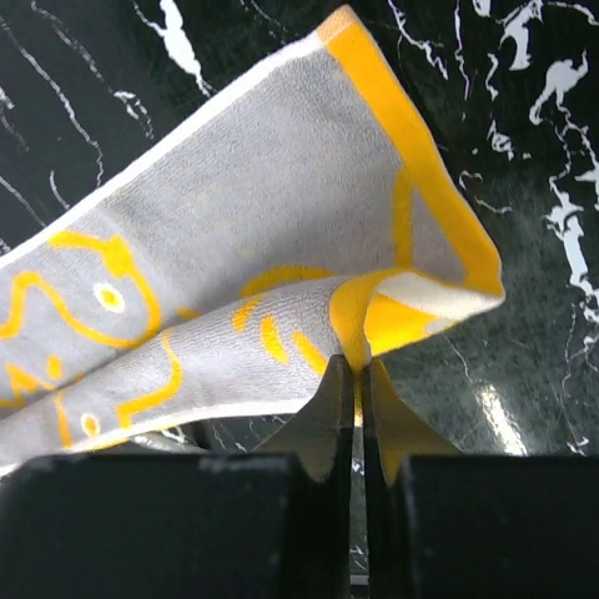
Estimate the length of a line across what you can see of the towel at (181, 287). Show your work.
Physical size ≈ 12.6 cm
Opposite edges: (117, 175), (253, 413)
Size in pixels = √((253 - 117)² + (413 - 175)²) = 274 px
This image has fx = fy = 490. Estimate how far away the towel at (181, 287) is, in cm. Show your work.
Depth = focal length · physical size / size in pixels = 490 · 12.6 / 274 = 22.5 cm
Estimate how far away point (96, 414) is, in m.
0.31
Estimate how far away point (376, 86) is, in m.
0.17
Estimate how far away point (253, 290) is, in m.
0.24
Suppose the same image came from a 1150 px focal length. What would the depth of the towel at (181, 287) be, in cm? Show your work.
Depth = focal length · physical size / size in pixels = 1150 · 12.6 / 274 = 52.9 cm
